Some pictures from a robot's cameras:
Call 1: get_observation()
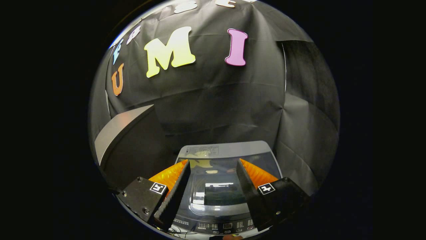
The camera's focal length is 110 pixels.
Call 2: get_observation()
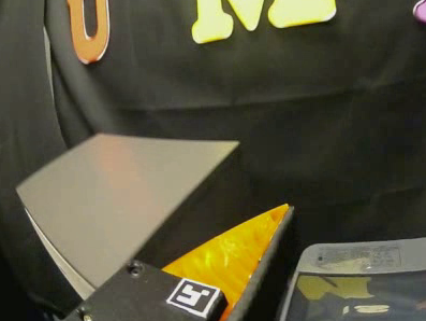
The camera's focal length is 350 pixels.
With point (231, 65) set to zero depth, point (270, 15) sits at -10.2 centimetres.
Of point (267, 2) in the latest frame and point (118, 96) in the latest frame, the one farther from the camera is point (118, 96) in the latest frame.
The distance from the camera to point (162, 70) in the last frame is 84.9 centimetres.
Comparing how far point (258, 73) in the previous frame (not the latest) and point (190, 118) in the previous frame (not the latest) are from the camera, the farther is point (190, 118) in the previous frame (not the latest).
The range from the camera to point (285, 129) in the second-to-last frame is 60.2 centimetres.
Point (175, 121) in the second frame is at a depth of 88.4 centimetres.
